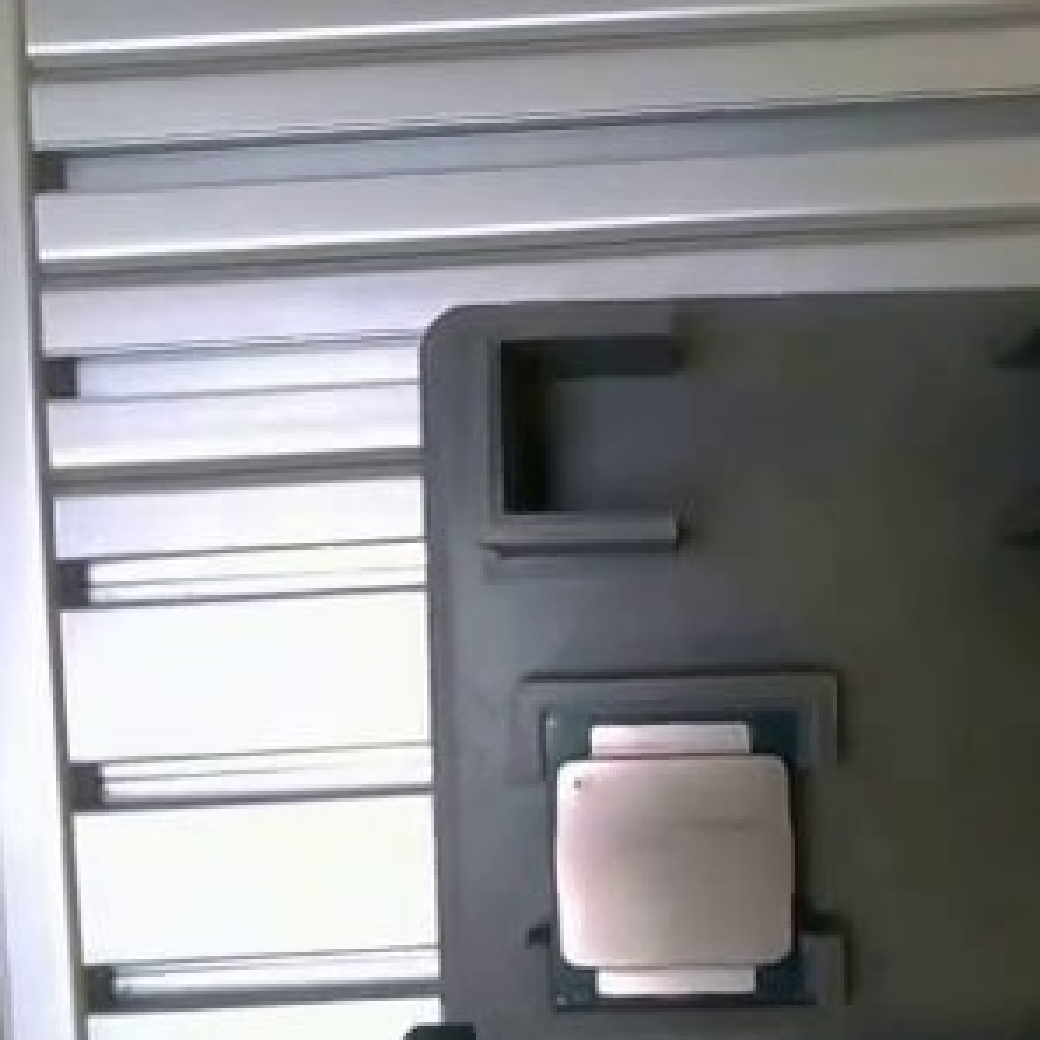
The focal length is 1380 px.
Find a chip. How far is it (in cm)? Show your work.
Pixel: (670, 863)
Endpoints: (672, 718), (683, 1001)
Size in pixels = sqrt((683 - 672)^2 + (1001 - 718)^2) = 283 px
Real size: about 5.0 cm
Distance from the camera = focal length * real size / size in pixels = 1380 * 5.0 / 283 = 24.4 cm
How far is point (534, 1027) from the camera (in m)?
0.25
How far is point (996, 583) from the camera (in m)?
0.26
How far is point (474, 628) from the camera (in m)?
0.26
